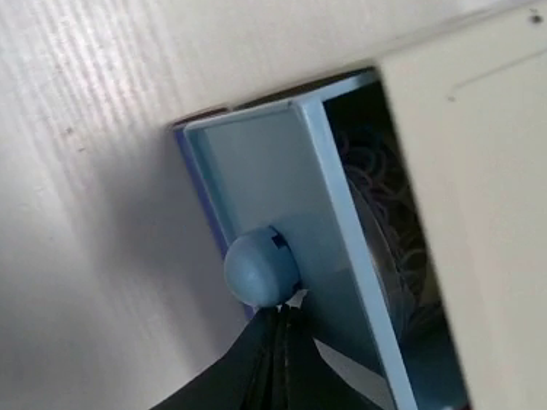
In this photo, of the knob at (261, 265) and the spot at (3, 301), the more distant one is the spot at (3, 301).
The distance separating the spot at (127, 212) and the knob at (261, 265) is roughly 5in.
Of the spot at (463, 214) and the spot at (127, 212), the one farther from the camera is the spot at (127, 212).
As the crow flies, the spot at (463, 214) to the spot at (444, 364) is 2in.
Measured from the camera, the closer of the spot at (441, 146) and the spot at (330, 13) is the spot at (441, 146).
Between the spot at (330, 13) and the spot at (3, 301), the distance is 7in.
